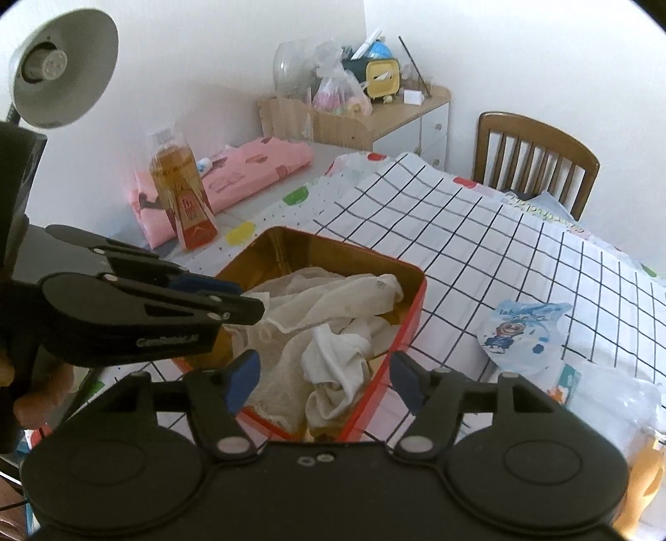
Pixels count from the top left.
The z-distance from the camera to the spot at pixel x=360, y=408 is 189 millimeters.
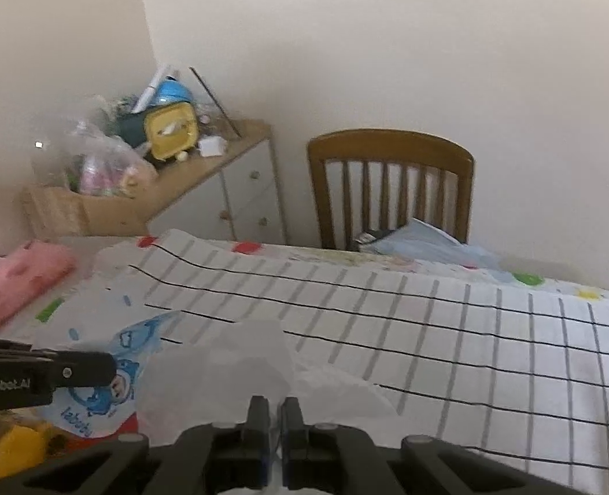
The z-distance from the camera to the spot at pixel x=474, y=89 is 972 millimeters.
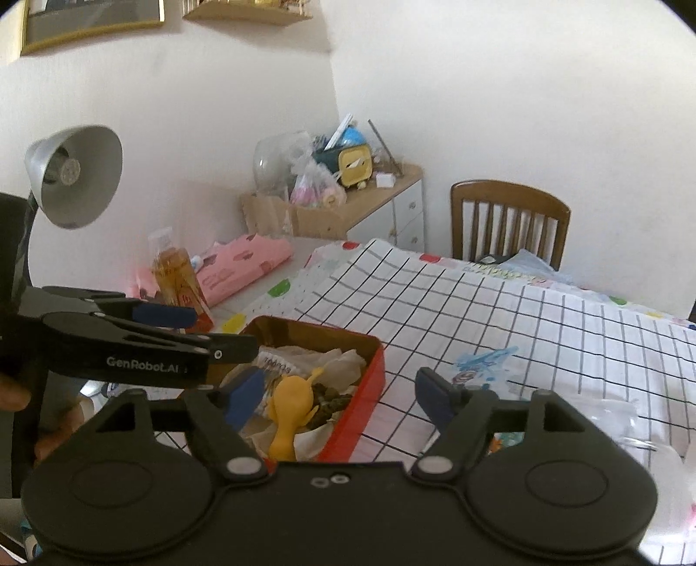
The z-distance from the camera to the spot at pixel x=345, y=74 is 1072 millimeters.
